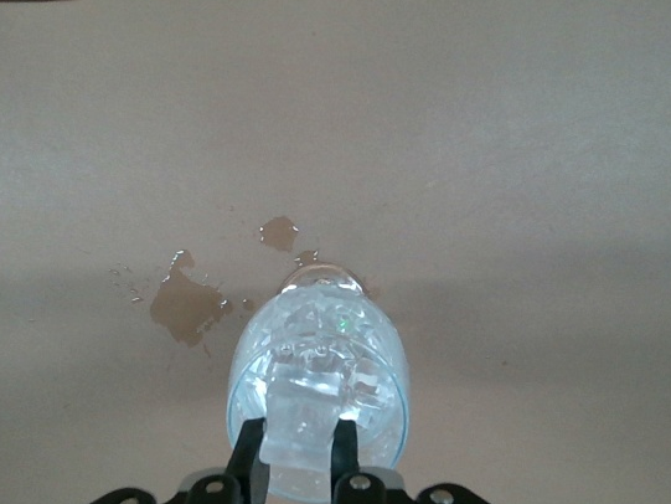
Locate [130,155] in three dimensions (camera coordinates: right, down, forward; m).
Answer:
(-0.148, -0.070, 0.348)

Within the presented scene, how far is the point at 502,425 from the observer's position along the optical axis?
14.45 inches

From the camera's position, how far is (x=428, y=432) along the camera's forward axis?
14.46 inches

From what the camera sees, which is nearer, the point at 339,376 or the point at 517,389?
the point at 339,376

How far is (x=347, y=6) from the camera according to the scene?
34.1cm

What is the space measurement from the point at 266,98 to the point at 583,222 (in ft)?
0.815

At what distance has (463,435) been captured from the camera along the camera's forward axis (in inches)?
14.47

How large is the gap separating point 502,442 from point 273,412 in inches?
11.04

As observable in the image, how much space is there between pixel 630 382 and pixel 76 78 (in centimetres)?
47.0

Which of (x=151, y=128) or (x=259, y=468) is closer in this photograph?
(x=259, y=468)

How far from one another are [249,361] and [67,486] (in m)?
0.312

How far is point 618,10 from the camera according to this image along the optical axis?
342 millimetres

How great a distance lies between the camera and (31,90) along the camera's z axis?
13.51 inches

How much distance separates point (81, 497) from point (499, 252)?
379 mm

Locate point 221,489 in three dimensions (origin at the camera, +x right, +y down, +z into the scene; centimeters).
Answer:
(-2.7, 5.7, 11.2)

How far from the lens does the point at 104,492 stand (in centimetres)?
37.0

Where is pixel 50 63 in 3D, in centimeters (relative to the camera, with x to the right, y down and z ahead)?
(-20.3, -13.4, 34.2)

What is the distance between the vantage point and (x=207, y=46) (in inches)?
13.46

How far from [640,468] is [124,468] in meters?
0.407

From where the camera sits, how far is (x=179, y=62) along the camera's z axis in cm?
34.3

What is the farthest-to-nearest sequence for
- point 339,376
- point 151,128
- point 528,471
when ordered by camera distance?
point 528,471 → point 151,128 → point 339,376

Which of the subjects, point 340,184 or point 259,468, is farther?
point 340,184

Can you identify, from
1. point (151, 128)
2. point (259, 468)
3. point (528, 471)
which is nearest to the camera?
point (259, 468)
